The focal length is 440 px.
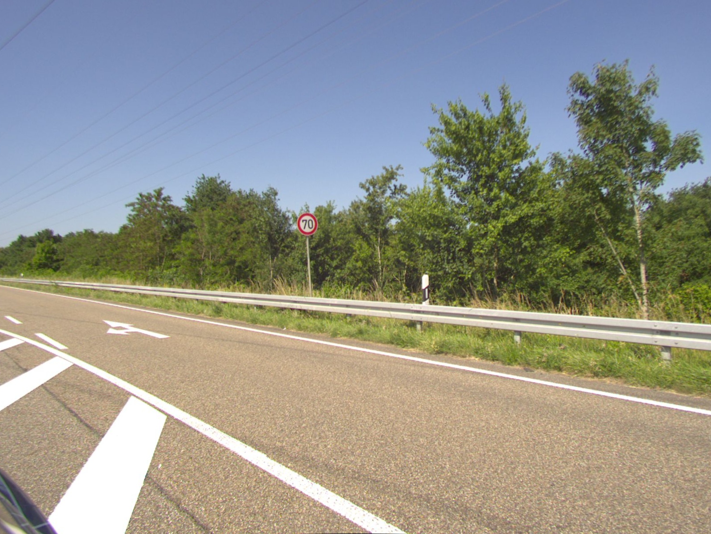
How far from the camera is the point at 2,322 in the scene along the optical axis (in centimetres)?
1361

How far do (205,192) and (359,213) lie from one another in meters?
30.2

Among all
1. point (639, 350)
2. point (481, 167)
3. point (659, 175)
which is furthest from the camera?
point (481, 167)

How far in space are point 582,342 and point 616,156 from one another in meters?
6.17

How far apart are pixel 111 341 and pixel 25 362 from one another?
220cm

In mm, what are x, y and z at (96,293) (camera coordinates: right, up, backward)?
(-13790, -1404, -23674)

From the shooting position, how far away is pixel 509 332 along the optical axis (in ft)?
24.1

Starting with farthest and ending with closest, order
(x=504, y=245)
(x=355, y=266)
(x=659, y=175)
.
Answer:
(x=355, y=266) > (x=504, y=245) > (x=659, y=175)

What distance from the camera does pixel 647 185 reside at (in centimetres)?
1062

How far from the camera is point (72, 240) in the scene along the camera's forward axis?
213 feet

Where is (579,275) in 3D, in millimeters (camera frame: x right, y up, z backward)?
(8773, -339, -17323)

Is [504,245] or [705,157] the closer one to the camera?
[705,157]

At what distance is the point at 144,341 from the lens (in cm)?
934

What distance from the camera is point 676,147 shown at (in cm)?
1124

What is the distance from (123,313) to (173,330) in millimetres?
6114

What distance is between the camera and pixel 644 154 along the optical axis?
10800 millimetres

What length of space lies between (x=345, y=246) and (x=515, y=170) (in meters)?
12.8

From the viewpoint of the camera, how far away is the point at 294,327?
10653 millimetres

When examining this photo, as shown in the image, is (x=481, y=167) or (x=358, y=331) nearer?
(x=358, y=331)

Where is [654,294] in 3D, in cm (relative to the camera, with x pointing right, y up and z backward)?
(699, -62, -1034)

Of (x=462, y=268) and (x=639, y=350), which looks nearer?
(x=639, y=350)

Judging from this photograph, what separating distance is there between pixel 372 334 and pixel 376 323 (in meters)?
1.18

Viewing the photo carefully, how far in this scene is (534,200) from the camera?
12.5 m
